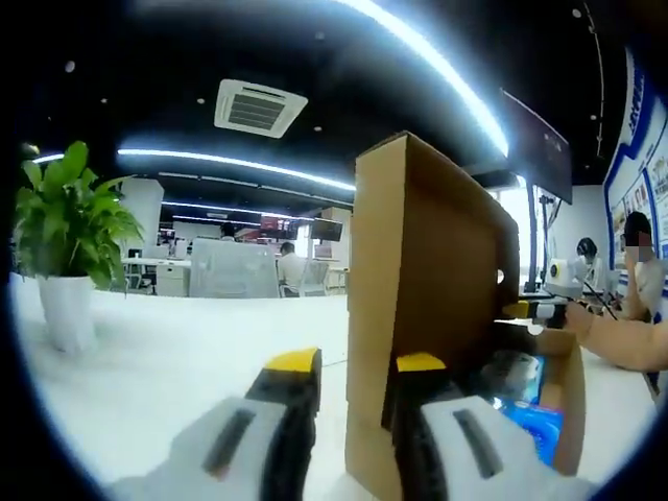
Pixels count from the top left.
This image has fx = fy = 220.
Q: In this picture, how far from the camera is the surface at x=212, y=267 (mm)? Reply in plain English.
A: The z-distance from the camera to the surface at x=212, y=267 is 883 mm.
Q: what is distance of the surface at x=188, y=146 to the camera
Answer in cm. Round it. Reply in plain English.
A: The surface at x=188, y=146 appears at a camera distance of 240 cm.
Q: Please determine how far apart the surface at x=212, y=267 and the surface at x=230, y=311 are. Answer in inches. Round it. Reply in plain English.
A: The surface at x=212, y=267 and the surface at x=230, y=311 are 16 in apart.
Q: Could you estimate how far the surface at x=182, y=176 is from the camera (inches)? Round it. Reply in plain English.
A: The depth of the surface at x=182, y=176 is 139 in.
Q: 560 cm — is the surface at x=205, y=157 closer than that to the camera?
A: Yep
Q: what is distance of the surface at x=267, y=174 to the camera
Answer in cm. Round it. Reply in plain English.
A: Seen from the camera, the surface at x=267, y=174 lies at a depth of 413 cm.
